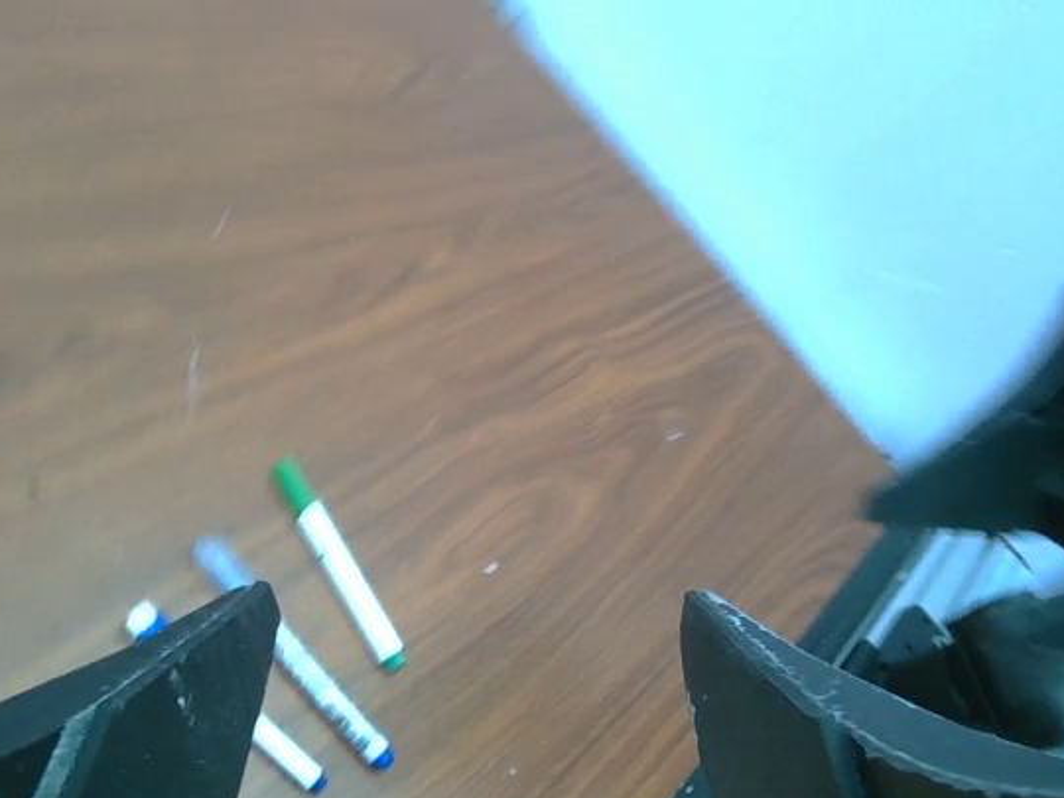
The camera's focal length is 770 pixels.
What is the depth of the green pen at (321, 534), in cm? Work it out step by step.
Physical size ≈ 12.3 cm
Edge pixels: (280, 461), (398, 668)
Size in pixels = √((398 − 280)² + (668 − 461)²) = 238 px
Depth = focal length × physical size ÷ size in pixels = 770 × 12.3 ÷ 238 = 39.8 cm
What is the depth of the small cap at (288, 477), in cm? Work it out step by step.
Physical size ≈ 2.7 cm
Edge pixels: (278, 462), (306, 504)
Size in pixels = √((306 − 278)² + (504 − 462)²) = 50 px
Depth = focal length × physical size ÷ size in pixels = 770 × 2.7 ÷ 50 = 41.6 cm
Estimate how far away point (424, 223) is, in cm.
56.6
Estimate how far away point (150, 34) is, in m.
0.528
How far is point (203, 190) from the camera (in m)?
0.481
